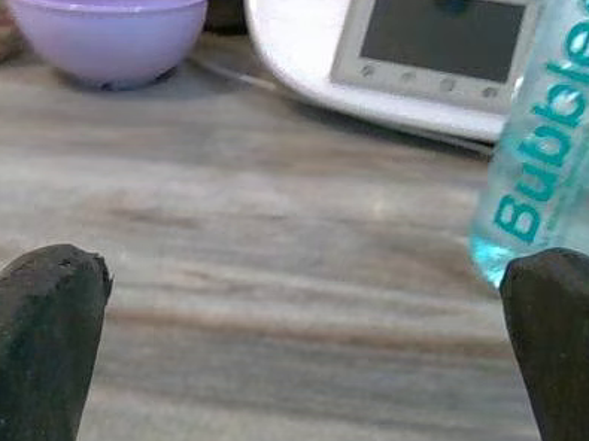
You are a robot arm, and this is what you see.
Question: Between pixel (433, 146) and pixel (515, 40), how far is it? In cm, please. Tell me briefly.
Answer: It's about 7.3 centimetres.

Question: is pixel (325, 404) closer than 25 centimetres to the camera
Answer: yes

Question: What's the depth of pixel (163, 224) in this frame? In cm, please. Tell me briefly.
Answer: 27.8 centimetres.

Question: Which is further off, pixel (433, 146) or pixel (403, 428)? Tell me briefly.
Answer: The farther one is pixel (433, 146).

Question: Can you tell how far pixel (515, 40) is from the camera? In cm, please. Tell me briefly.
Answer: Pixel (515, 40) sits about 35.3 centimetres away.

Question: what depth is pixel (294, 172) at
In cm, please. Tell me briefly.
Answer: The depth is 33.2 centimetres.

